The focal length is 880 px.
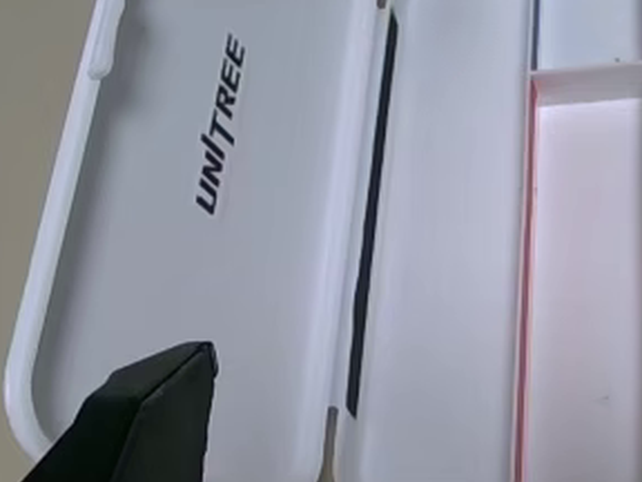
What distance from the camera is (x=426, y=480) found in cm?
23.7

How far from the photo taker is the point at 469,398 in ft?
0.797

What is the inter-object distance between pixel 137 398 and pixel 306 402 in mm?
153

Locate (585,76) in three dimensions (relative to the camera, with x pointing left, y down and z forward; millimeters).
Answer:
(-81, -50, 268)

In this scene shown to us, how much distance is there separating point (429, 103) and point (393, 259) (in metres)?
0.056

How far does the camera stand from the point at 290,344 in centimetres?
25.0

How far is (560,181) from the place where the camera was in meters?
0.263

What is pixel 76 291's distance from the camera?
0.653ft

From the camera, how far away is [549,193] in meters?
0.263

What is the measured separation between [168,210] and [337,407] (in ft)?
0.249

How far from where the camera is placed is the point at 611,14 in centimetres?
28.4

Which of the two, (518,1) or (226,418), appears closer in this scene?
(226,418)

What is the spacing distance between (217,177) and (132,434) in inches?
5.87

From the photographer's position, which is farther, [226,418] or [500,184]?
[500,184]

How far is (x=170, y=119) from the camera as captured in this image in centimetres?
23.0

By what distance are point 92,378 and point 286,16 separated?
0.128m

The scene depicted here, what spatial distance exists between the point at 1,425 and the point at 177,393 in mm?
206

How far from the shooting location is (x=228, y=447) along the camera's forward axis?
22.5 cm

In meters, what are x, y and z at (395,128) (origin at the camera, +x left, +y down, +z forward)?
(-0.025, -0.036, 0.291)

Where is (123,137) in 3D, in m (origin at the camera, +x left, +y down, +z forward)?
(0.047, -0.024, 0.218)

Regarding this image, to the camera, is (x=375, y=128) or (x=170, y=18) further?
(x=375, y=128)
